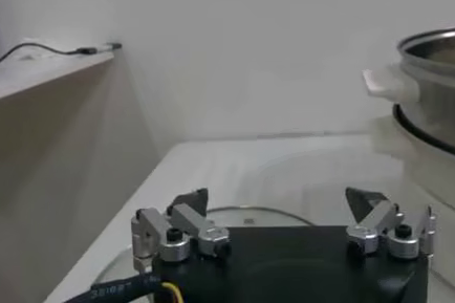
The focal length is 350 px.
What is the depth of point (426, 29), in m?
0.62
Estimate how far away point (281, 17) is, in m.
0.64
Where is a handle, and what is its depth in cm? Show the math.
Location: (390, 85)
Edges: (366, 83), (416, 83)
Size in the image = 416 - 366 = 50 px
Real size ≈ 4.7 cm
Distance from the camera = focal length · real size / size in the image = 350 · 4.7 / 50 = 32.9 cm
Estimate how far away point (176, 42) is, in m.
0.68
